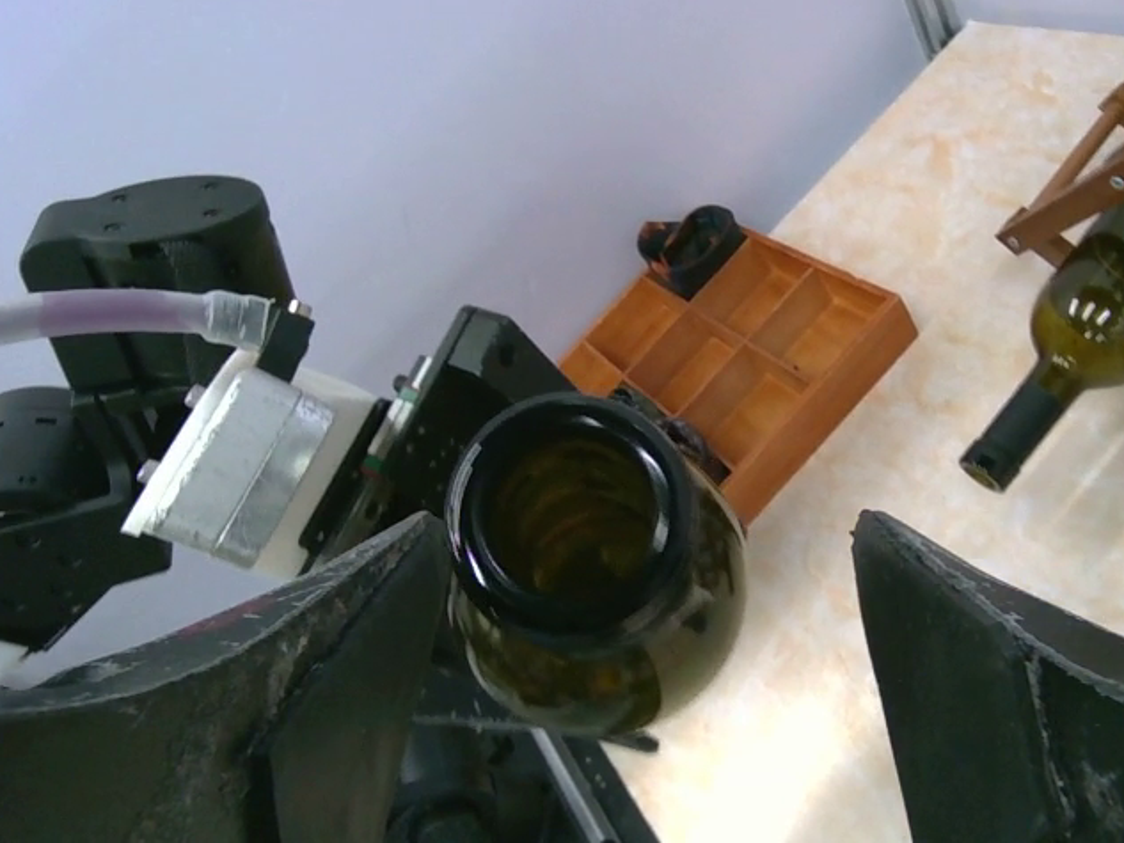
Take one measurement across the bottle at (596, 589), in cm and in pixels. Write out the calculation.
True span: about 8.1 cm
Edge pixels: (590, 397), (601, 735)
Span in pixels = sqrt((601 - 590)^2 + (735 - 397)^2) = 338 px
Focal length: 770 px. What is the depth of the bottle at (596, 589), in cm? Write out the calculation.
Distance from the camera = focal length * true span / span in pixels = 770 * 8.1 / 338 = 18.5 cm
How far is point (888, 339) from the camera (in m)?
0.567
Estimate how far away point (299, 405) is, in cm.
18.7
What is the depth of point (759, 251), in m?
0.673
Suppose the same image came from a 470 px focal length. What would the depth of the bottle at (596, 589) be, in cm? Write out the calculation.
Distance from the camera = focal length * true span / span in pixels = 470 * 8.1 / 338 = 11.3 cm
